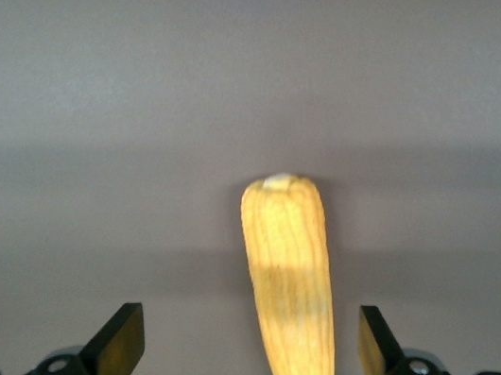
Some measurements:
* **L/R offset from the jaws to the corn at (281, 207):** 0.5 inches to the right
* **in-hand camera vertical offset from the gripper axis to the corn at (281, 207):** 1.6 inches up
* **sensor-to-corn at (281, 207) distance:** 8.1 inches
